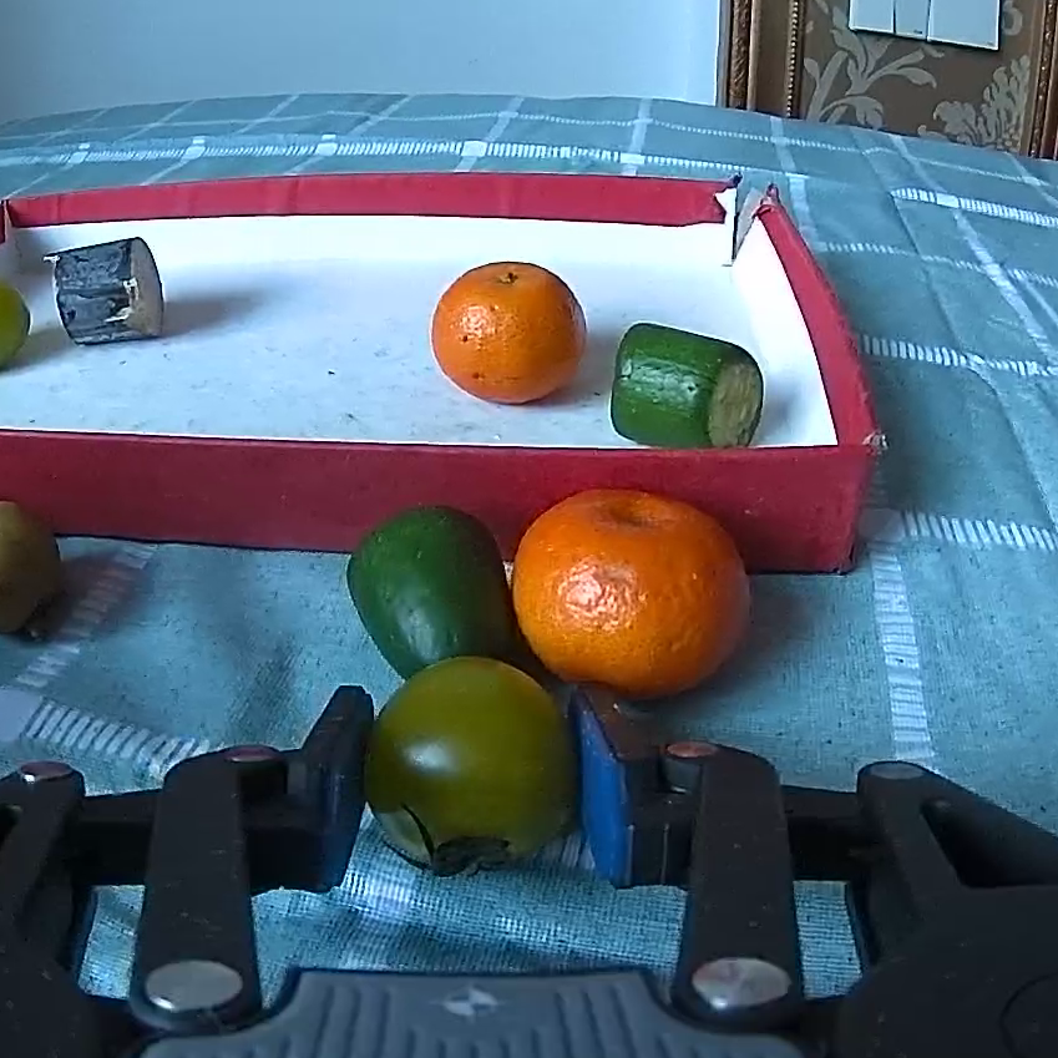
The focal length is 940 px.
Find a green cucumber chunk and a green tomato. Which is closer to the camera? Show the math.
Green cucumber chunk: pixel (689, 391), depth ≈ 22.3 cm
Green tomato: pixel (467, 779), depth ≈ 11.9 cm
Compare the depths: 11.9 < 22.3
Answer: green tomato
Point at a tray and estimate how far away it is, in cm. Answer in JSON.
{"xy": [267, 391], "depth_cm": 27.1}
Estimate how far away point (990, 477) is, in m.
0.232
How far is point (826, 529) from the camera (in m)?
0.194
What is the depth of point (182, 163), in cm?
51.3
